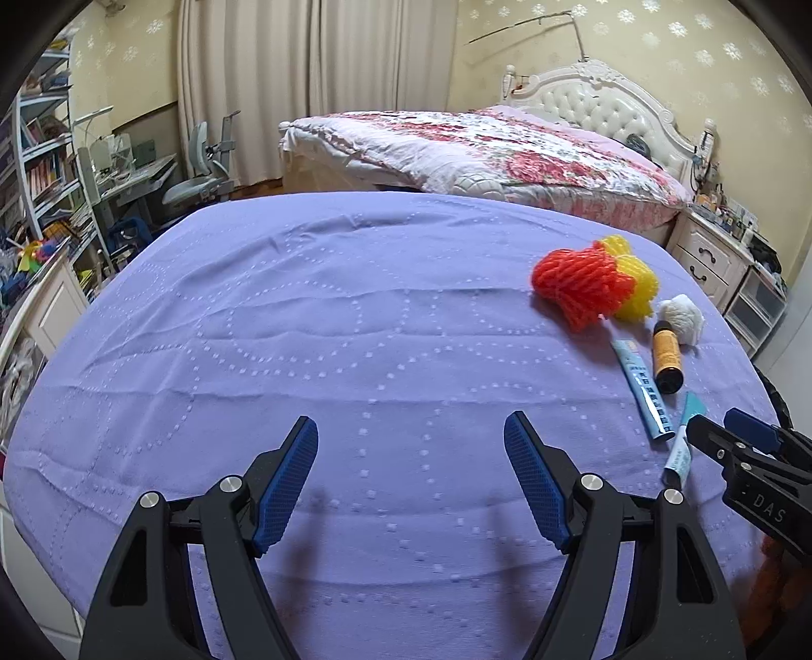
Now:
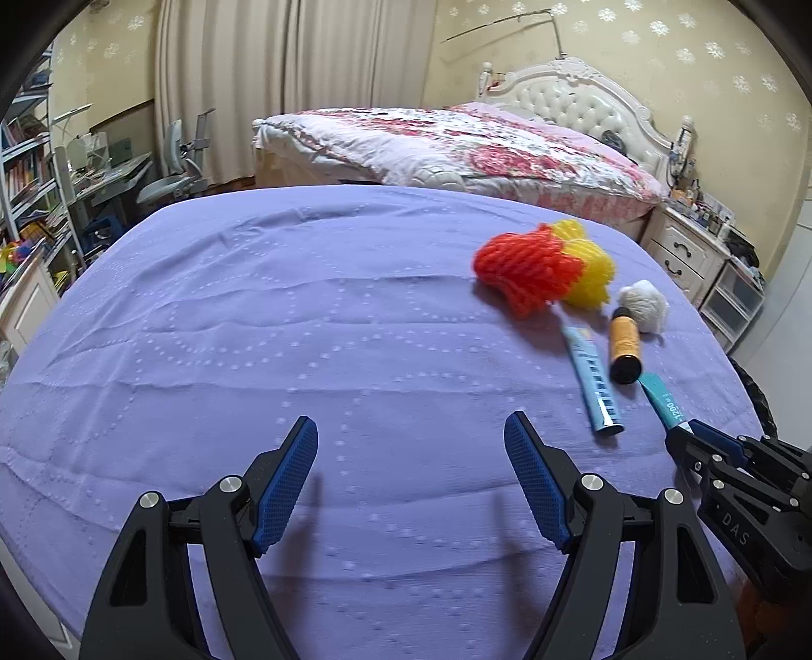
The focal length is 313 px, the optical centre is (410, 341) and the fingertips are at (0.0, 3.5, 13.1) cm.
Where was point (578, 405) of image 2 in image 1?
[631, 414]
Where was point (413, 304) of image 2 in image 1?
[478, 316]
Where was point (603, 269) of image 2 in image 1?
[648, 285]
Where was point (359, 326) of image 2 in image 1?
[430, 338]
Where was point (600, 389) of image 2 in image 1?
[653, 399]
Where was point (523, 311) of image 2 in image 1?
[580, 325]
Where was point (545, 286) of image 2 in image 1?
[601, 302]
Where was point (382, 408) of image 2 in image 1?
[460, 418]
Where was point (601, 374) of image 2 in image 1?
[652, 386]
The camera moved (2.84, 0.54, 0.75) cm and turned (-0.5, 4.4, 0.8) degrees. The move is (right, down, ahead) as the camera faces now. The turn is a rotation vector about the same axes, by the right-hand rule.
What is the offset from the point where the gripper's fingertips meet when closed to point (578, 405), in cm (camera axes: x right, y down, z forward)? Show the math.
Same point in image 1: (631, 414)
Lens distortion: too large to triangulate
Estimated depth ≈ 15.8 cm
Right of the camera ≈ 9.7 cm
Down from the camera ≈ 3.7 cm
Offset = (right, down, depth) − fingertips = (9.7, 3.7, 15.8) − (0.0, 3.5, 13.1) = (9.7, 0.2, 2.7) cm
If I closed now, would that point be between the fingertips? no
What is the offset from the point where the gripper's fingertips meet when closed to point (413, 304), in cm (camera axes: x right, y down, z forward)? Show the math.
Same point in image 1: (478, 316)
Lens distortion: small
With the camera's turn undone = (478, 316) rotated by (0.5, -4.4, -0.8) degrees = (453, 313)
Shift in x = 453 − 413 = 40 px
Pixels from centre = 453 − 410 = 43 px
Depth = (focal length × move right − pixels from centre × move ahead) / shift = (313 × 2.84 − 43 × 0.75) / 40 = (888.92 − 32.25) / 40 = 856.67 / 40 = 21.4 cm
Right of the camera = (x − centre x) × depth / focal length = (413 − 410) × 21.4 / 313 = 0.2 cm
Down from the camera = (y − centre y) × depth / focal length = (304 − 341) × 21.4 / 313 = -2.5 cm
Offset = (right, down, depth) − fingertips = (0.2, -2.5, 21.4) − (0.0, 3.5, 13.1) = (0.2, -6.0, 8.3) cm
If I closed now, would that point be between the fingertips? no
